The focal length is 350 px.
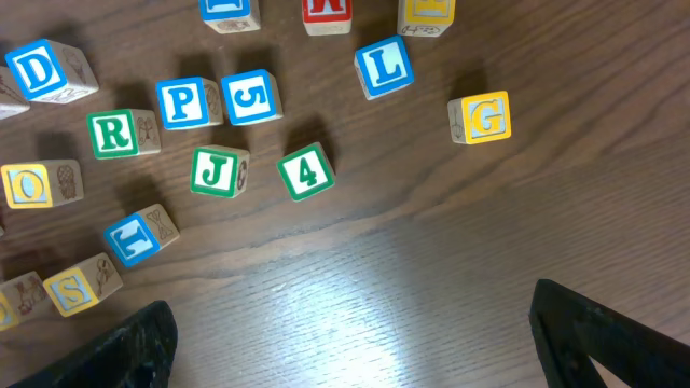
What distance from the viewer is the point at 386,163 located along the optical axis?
0.259 metres

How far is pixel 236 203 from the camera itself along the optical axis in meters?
0.264

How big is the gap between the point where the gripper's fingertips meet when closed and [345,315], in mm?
197

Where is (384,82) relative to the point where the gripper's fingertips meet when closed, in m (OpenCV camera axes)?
(0.027, -0.104, 0.124)

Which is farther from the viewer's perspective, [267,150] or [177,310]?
[177,310]

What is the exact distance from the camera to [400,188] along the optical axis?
26.2cm

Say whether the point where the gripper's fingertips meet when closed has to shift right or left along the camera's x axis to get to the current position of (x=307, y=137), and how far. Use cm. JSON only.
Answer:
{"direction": "left", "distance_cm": 2.4}

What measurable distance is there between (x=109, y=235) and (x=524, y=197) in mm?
299

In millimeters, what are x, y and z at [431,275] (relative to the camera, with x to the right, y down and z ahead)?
(71, 65, 275)

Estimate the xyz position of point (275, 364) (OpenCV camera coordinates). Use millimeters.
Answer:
(-55, 143, 289)

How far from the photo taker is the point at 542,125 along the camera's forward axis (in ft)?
0.834

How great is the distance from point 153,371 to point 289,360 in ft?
0.736

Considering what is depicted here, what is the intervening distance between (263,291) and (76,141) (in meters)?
0.179

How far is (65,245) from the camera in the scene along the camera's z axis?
269 millimetres

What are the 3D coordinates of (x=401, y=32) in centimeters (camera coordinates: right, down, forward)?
(4.0, -10.7, 23.4)

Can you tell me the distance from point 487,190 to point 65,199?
0.305 meters

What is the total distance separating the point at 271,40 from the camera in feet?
0.799

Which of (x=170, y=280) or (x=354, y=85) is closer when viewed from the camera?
(x=354, y=85)

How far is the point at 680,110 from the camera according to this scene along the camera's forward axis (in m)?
0.252

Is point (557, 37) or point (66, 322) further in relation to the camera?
point (66, 322)

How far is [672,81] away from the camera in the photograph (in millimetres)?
249

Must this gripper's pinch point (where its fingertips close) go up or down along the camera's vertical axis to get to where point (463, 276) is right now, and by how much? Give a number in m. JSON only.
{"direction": "down", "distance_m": 0.031}

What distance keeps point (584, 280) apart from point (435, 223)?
0.132 metres

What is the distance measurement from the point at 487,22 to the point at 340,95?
11.4 cm

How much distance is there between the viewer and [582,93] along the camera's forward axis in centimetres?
25.0
